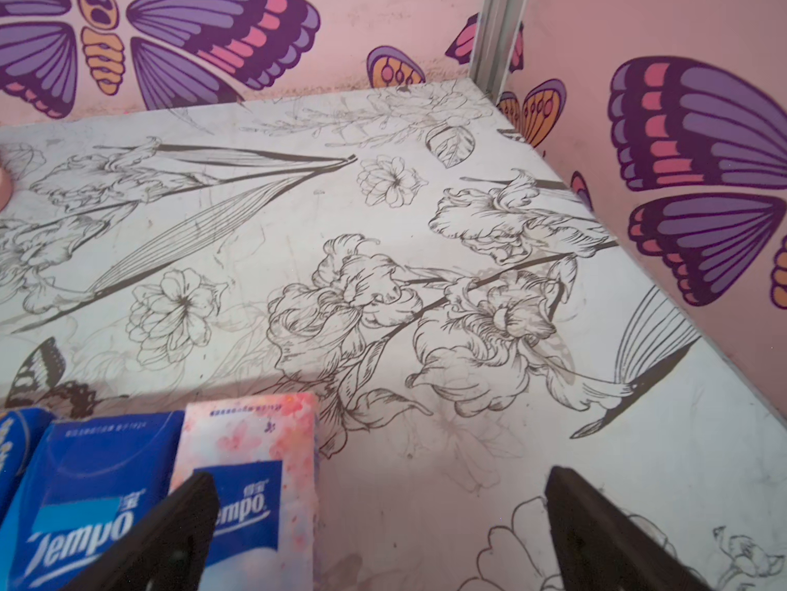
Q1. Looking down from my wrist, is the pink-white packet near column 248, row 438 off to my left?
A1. yes

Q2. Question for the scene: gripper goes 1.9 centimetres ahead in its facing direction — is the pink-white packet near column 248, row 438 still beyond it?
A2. yes

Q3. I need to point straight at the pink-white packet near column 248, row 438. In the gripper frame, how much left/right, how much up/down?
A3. 5.3 centimetres to the left, 2.0 centimetres down

